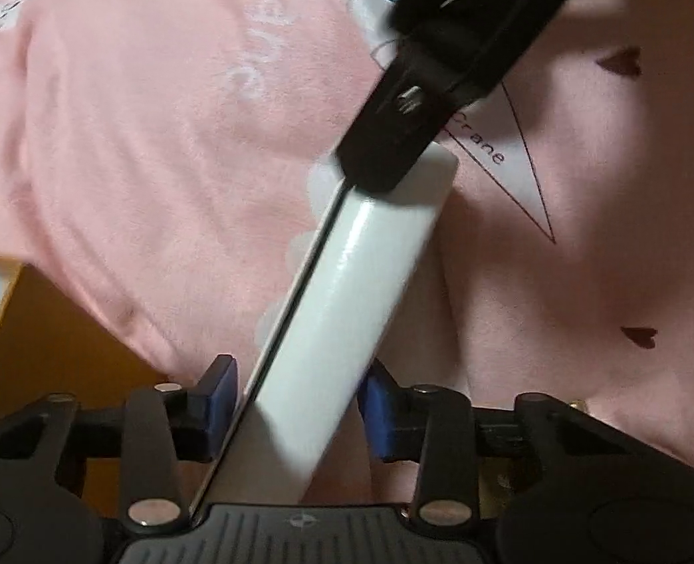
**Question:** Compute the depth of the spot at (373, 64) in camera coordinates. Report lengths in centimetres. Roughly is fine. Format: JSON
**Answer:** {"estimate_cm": 16}

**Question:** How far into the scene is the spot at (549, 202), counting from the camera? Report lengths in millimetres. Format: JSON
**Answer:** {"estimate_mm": 142}

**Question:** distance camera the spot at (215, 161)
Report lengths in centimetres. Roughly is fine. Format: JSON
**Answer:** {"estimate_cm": 17}

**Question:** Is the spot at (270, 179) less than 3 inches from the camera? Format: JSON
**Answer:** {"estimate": false}

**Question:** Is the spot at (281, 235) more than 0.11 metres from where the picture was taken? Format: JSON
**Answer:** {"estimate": true}

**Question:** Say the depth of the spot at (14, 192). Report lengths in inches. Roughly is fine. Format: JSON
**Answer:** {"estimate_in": 8}

